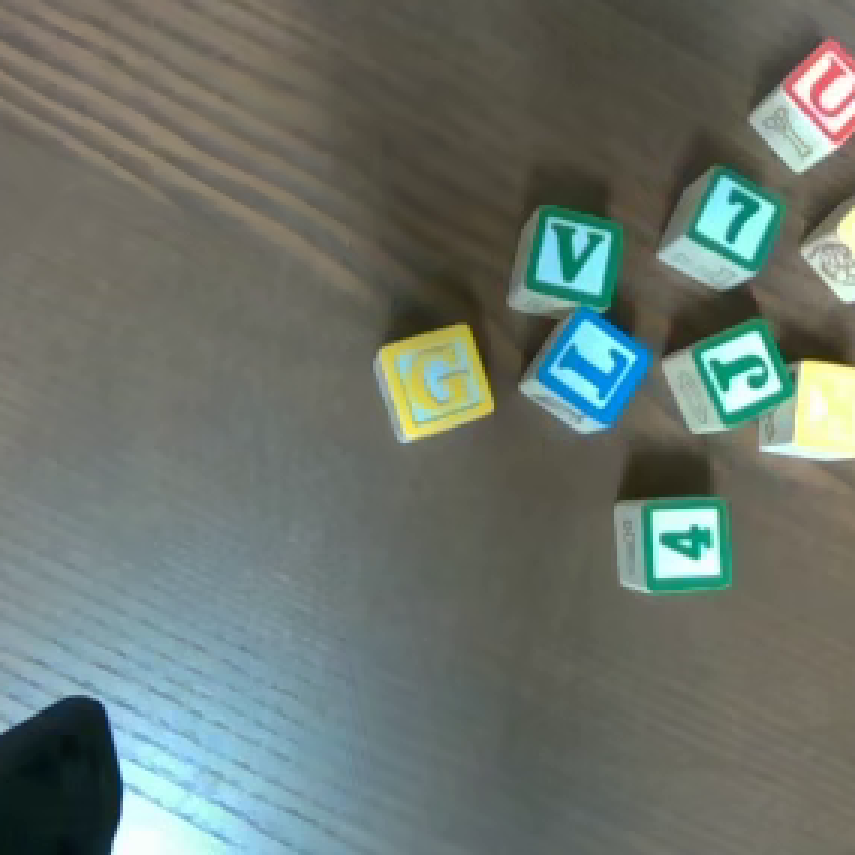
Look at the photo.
[INFO] width of the blue-lettered cube seen at (x=582, y=380) (millimetres): 32
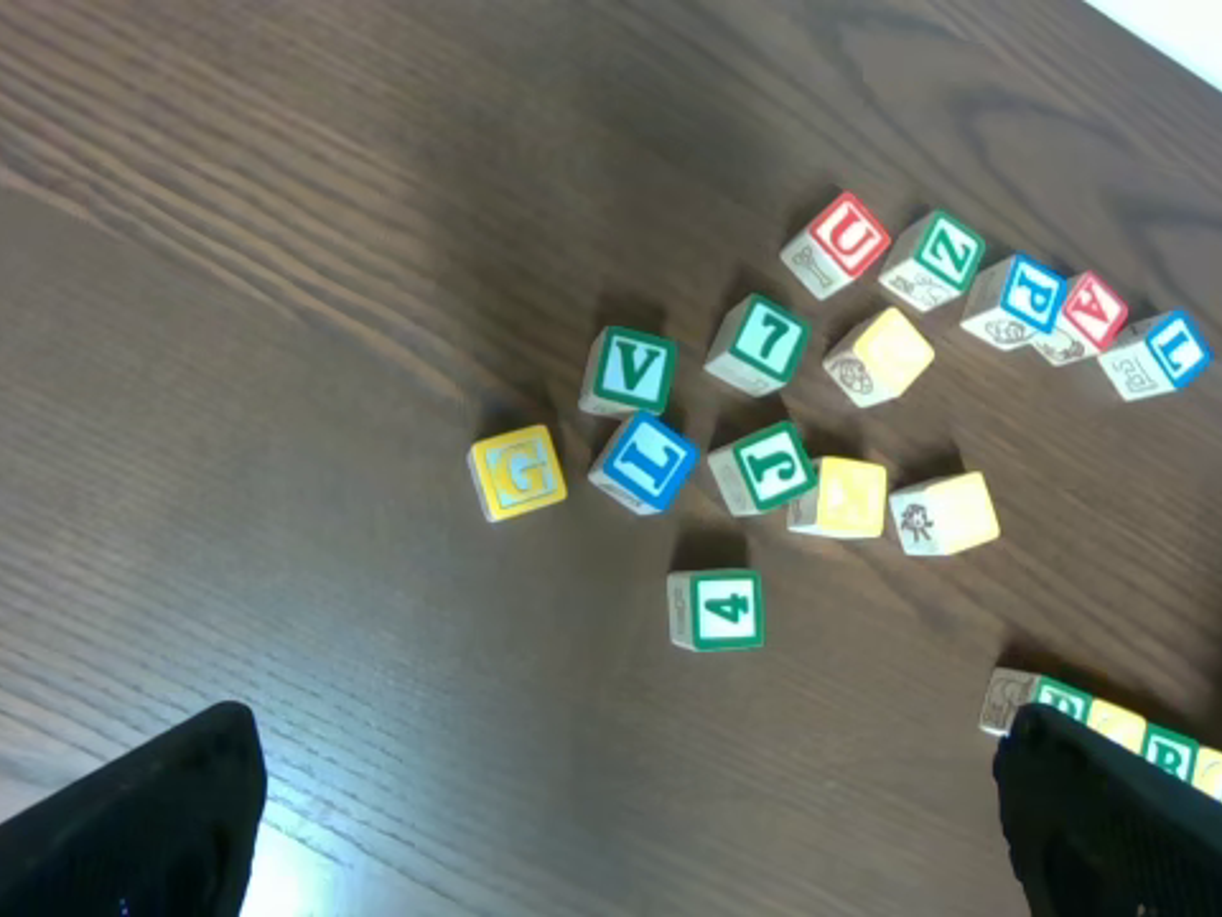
[INFO] width of the block seen at (x=882, y=357) (millimetres): 40
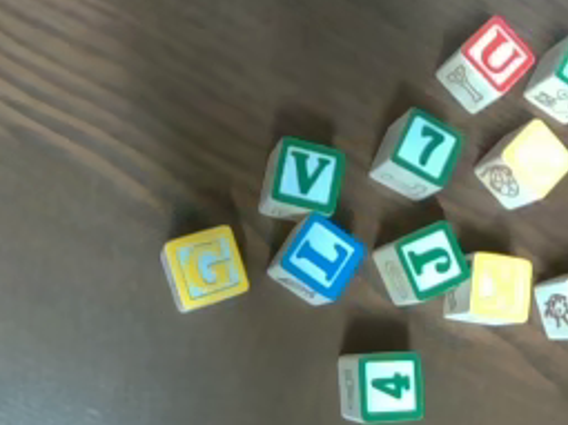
[INFO] width of the yellow cube seen at (x=201, y=257) (millimetres): 32
